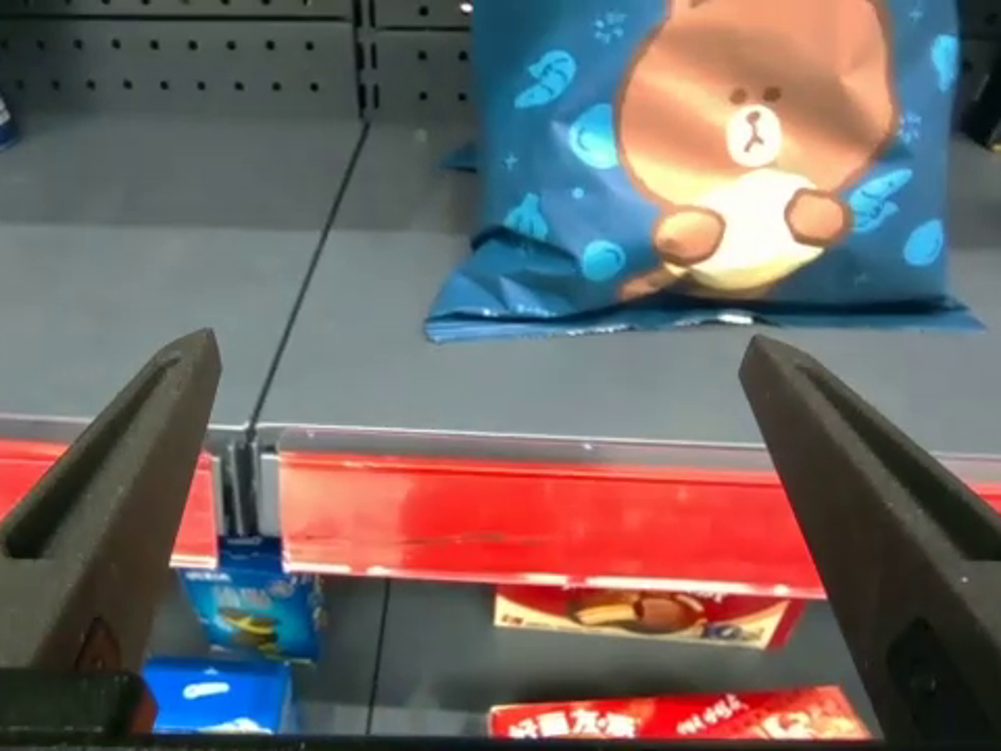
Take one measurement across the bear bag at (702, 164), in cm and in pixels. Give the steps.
Real size: about 15.7 cm
Edge pixels: (481, 170), (948, 159)
Apparent size = sqrt((948 - 481)^2 + (170 - 159)^2) = 467 px
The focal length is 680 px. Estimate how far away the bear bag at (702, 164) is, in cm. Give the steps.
Depth = focal length * real size / apparent size = 680 * 15.7 / 467 = 22.9 cm
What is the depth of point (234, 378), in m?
0.241
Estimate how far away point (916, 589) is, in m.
0.078
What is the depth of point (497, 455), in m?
0.219
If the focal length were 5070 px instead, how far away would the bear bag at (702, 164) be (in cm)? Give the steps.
Depth = focal length * real size / apparent size = 5070 * 15.7 / 467 = 170.4 cm
